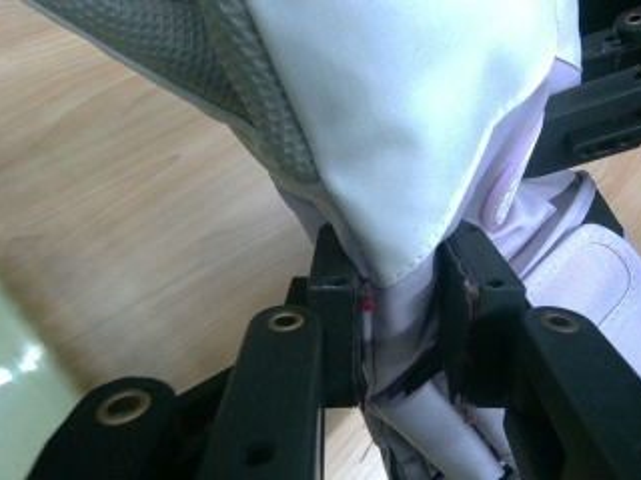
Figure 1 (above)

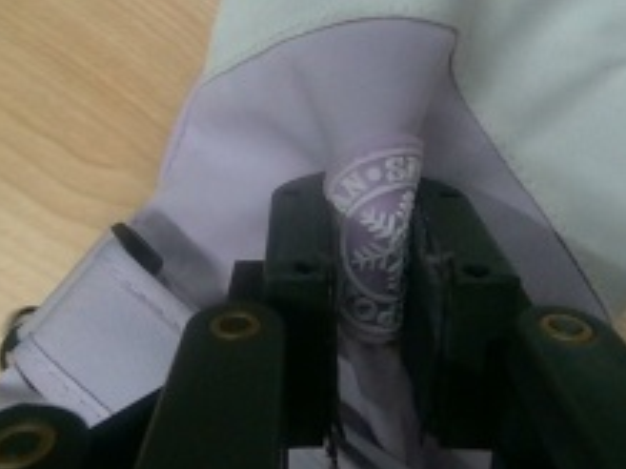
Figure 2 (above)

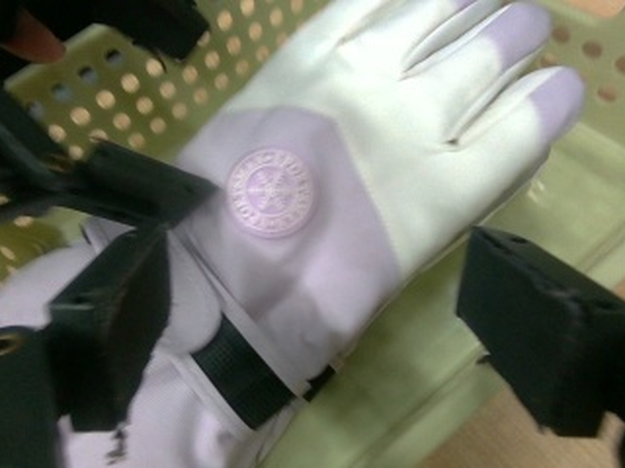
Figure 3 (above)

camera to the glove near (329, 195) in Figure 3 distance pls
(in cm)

13.7 cm.

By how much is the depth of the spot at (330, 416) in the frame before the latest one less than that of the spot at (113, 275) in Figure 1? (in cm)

18.2 cm.

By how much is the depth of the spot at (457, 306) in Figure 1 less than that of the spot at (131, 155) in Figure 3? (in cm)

4.0 cm.

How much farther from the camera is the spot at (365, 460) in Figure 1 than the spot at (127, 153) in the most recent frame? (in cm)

12.3 cm.

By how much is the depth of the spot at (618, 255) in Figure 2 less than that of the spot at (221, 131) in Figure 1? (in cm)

18.5 cm.

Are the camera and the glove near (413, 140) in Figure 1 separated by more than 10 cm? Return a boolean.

False

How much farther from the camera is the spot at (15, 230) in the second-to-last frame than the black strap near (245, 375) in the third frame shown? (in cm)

7.5 cm.

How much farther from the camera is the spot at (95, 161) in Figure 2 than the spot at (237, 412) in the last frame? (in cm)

7.6 cm.

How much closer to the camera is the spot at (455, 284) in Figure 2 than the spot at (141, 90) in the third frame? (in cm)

14.0 cm.

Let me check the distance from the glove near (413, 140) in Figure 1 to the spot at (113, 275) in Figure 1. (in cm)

23.2 cm.

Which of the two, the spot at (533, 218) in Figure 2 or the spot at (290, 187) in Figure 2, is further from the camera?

The spot at (533, 218) in Figure 2.

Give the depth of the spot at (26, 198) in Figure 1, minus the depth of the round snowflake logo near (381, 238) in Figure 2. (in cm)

17.9 cm.

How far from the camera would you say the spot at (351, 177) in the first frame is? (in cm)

7.3 cm.

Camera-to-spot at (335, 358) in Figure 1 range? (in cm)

7.8 cm.

